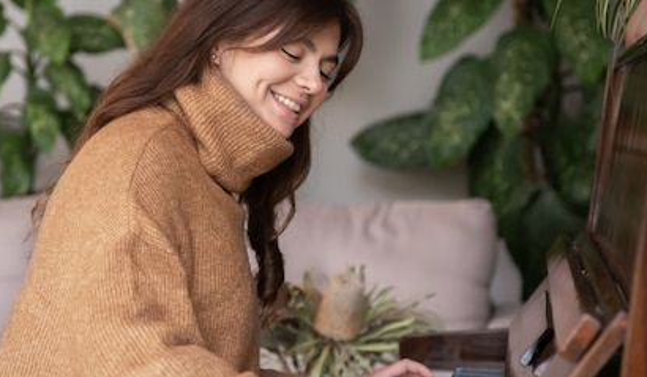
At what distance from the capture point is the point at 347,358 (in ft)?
8.39

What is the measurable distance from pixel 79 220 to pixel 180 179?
0.16 meters

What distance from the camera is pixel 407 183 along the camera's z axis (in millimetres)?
4510

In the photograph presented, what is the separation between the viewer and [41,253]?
154 cm

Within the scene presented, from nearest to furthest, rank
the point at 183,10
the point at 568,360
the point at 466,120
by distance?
the point at 568,360 → the point at 183,10 → the point at 466,120

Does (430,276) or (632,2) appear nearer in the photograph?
(632,2)

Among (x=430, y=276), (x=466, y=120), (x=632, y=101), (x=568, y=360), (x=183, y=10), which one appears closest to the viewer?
(x=568, y=360)

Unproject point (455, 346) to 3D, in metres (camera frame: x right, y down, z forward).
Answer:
(0.20, 0.23, 2.00)

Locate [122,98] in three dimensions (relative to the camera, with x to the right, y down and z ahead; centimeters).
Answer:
(-26, -12, 171)

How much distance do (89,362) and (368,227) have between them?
6.48 ft

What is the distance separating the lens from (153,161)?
5.00 ft

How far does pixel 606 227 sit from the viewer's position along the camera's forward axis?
1511mm

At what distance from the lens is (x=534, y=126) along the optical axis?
12.9 feet

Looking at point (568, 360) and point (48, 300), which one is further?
point (48, 300)

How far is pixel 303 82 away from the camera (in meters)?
1.73

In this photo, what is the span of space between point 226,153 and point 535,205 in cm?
207

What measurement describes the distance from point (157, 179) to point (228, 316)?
210 millimetres

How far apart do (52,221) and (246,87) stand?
1.09ft

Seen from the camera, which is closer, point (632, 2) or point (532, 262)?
point (632, 2)

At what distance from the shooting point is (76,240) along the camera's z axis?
1.44 meters

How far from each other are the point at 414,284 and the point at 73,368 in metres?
1.77

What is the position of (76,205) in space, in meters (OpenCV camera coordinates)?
(-0.27, 0.02, 1.47)

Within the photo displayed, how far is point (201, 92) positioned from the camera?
1.70 m
